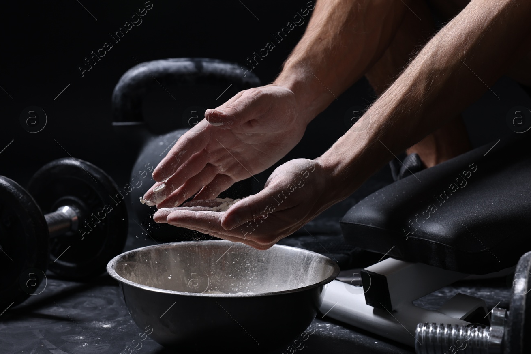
[request] What does the dumbbell weight plate seen at (91, 211) measure lengthwise?
1) 0.04m 2) 0.17m 3) 0.08m
[reply] 2
[request] How big is the stainless steel bowl rim seen at (217, 296) along its longest side?
1) 0.24m 2) 0.37m
[reply] 1
[request] camera to the dumbbell weight plate seen at (91, 211) distance pls
1) 0.87m 2) 1.30m
[reply] 2
